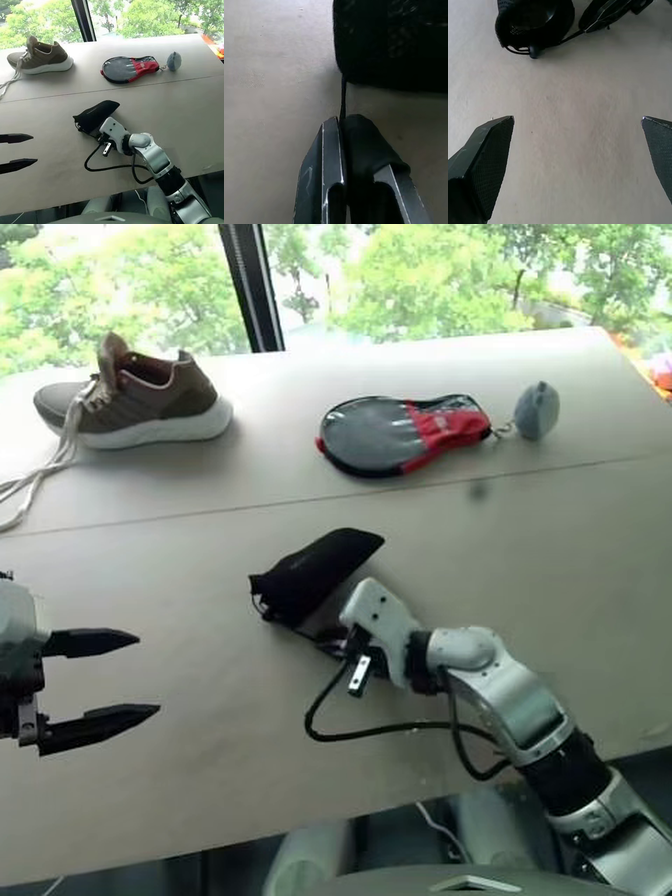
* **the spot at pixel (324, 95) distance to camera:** 11.5 centimetres
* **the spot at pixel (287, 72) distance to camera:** 12.5 centimetres
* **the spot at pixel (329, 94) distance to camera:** 11.5 centimetres
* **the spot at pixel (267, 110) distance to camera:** 11.3 centimetres
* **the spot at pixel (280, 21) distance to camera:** 14.6 centimetres
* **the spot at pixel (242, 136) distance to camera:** 10.5 centimetres
